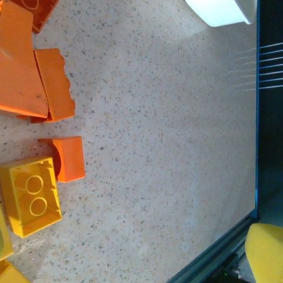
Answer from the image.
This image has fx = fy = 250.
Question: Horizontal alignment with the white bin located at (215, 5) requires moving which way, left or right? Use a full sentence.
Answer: With respect to the fingers, the white bin located at (215, 5) is located on the right.

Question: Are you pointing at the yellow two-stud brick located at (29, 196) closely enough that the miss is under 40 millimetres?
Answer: No

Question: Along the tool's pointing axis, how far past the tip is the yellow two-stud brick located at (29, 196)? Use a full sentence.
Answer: Along the gripper's pointing direction, the yellow two-stud brick located at (29, 196) lies ahead of the fingertips by 65 millimetres.

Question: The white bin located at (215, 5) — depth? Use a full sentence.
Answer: From the look of it, the white bin located at (215, 5) is 336 millimetres from the camera.

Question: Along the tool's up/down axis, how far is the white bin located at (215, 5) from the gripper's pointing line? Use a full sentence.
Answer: The up/down offset of the white bin located at (215, 5) from the tool axis, in the gripper's frame, is 89 millimetres up.

